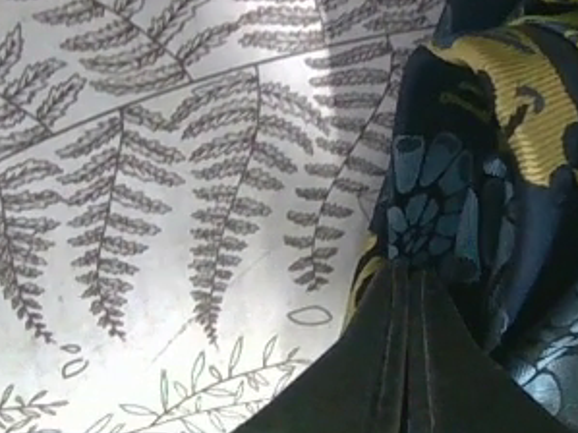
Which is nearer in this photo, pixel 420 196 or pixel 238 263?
pixel 420 196

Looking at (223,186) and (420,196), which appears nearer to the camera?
(420,196)

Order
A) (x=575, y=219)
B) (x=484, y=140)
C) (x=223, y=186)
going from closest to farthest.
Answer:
(x=575, y=219) < (x=484, y=140) < (x=223, y=186)

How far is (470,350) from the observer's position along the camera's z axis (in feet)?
0.334

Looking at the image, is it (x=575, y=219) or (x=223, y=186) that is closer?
(x=575, y=219)

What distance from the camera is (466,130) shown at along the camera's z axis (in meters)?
0.131

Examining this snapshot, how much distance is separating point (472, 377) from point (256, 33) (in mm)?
79

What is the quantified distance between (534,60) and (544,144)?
0.48 inches

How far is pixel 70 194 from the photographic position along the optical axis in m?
0.153

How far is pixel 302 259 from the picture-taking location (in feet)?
0.556

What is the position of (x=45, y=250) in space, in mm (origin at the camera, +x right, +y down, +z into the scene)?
(-42, 6, 157)

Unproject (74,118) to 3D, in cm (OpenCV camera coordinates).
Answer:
(-3.5, -1.7, 14.7)

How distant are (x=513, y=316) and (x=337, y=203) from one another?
0.059 m

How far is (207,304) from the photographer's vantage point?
169 mm

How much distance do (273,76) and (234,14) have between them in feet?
0.043

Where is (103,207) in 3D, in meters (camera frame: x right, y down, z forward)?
(-0.032, -0.002, 0.155)

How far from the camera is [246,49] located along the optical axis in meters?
0.149

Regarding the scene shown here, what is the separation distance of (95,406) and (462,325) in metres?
0.088

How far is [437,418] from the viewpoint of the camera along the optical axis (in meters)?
0.082

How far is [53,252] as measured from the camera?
157 mm

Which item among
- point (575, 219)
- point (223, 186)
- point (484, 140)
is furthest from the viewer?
point (223, 186)

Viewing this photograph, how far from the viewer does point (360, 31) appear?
152 mm

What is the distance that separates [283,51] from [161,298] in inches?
2.09
